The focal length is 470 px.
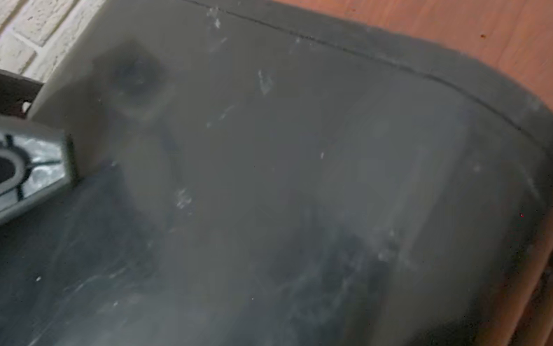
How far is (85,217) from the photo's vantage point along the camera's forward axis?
148mm

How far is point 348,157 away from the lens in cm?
10.7

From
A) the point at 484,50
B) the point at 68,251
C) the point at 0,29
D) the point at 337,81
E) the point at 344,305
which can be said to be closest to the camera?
the point at 344,305

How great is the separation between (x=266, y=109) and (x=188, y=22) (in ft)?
0.161

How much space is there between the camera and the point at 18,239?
159mm

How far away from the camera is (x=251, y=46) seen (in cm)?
13.8

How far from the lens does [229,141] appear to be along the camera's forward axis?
128mm

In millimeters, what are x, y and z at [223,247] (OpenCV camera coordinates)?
(-12, 16, 115)

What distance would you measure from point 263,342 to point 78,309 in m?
0.059

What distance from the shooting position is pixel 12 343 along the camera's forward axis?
0.461 feet

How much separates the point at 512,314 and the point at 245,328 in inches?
2.16

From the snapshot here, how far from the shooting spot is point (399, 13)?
1.145 feet

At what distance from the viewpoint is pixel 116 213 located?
5.57 inches

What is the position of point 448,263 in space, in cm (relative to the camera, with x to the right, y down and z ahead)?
(3.3, 1.6, 8.8)

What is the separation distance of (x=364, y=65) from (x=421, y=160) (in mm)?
30

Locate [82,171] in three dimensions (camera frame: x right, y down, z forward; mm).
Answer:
(-59, -1, 158)

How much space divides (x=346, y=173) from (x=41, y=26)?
59.7 centimetres

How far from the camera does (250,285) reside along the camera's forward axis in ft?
0.351

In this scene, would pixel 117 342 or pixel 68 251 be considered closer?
pixel 117 342

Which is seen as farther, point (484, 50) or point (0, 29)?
point (0, 29)

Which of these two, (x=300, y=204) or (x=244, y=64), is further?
(x=244, y=64)

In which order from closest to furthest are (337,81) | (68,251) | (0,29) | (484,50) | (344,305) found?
(344,305) → (337,81) → (68,251) → (484,50) → (0,29)

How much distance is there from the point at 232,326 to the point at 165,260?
29mm
